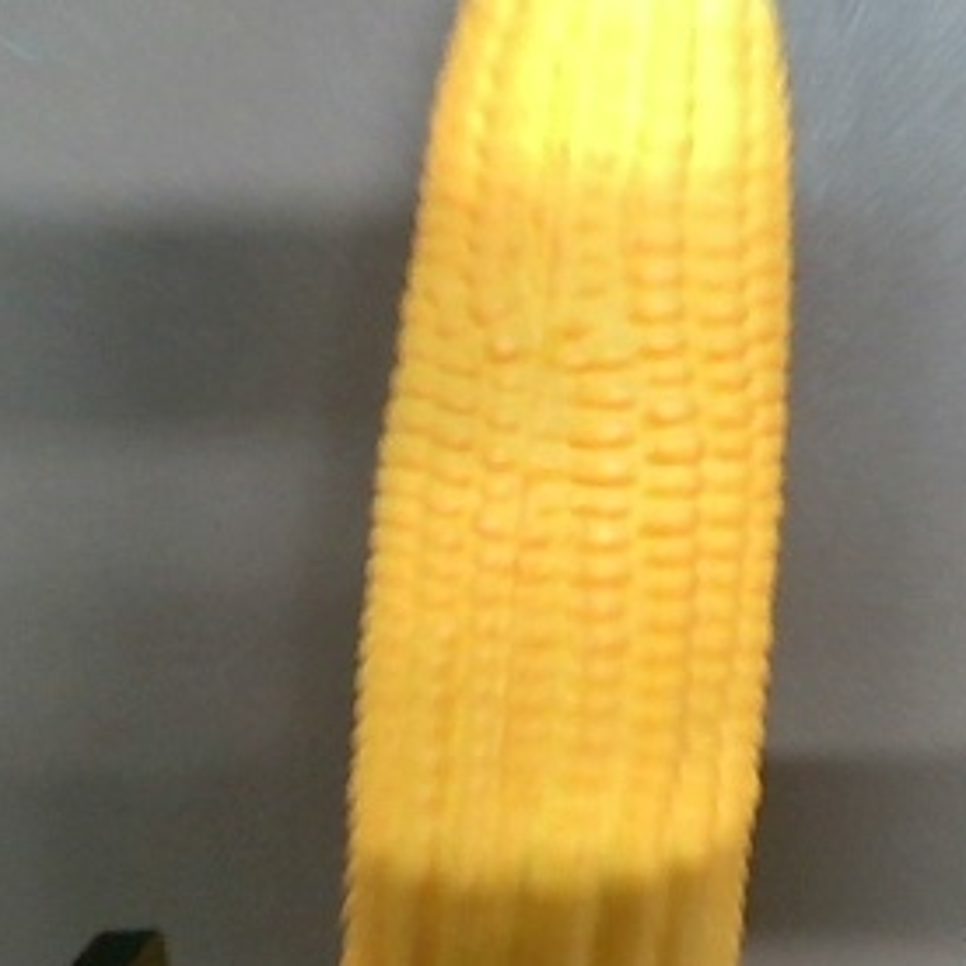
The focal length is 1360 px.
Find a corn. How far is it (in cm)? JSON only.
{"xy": [565, 642], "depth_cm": 15.0}
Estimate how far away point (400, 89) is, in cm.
17.3
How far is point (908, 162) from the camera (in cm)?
17.6
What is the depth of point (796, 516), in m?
0.186
